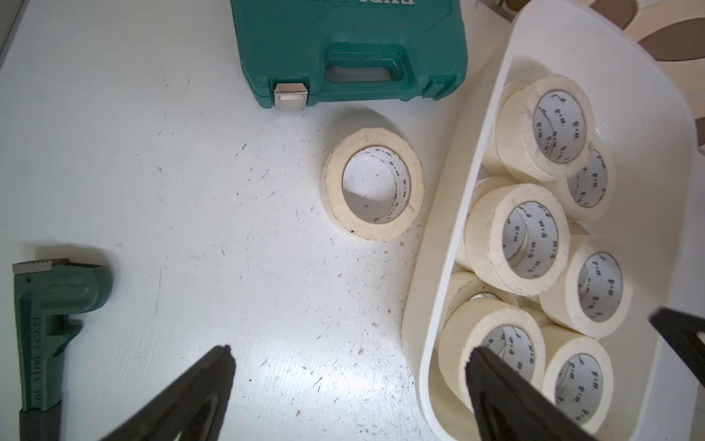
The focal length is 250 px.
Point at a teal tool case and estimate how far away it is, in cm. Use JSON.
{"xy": [302, 40], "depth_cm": 22.8}
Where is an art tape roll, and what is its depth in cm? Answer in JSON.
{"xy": [591, 276], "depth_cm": 33.9}
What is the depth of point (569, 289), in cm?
28.6
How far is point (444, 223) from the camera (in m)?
0.254
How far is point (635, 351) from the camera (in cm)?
32.6
